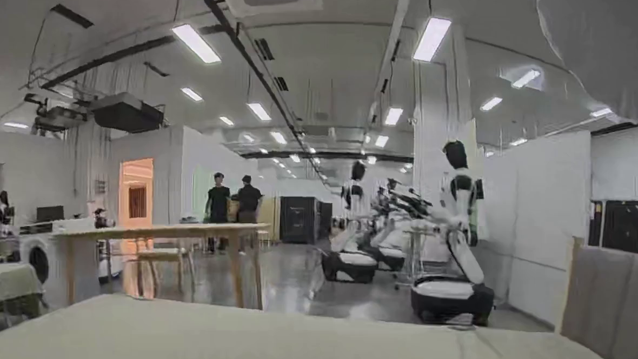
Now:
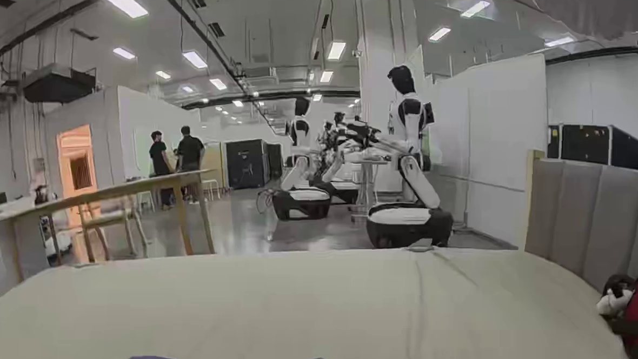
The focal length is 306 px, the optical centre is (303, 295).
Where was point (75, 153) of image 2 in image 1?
[136, 182]
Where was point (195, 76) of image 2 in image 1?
[257, 127]
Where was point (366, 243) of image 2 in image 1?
[408, 312]
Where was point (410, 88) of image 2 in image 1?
[463, 163]
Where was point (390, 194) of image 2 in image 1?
[435, 264]
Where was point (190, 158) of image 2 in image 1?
[247, 206]
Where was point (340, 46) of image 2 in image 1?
[397, 112]
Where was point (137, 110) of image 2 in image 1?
[199, 152]
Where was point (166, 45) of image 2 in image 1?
[233, 93]
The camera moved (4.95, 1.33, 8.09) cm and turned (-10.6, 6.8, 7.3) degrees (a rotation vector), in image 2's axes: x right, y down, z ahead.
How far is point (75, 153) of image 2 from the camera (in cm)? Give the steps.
Match in image 1: (136, 182)
Lens distortion: too large to triangulate
Depth by eye ≈ 536.1 cm
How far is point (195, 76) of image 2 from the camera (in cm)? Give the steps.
Match in image 1: (257, 127)
Lens distortion: too large to triangulate
Depth by eye ≈ 615.2 cm
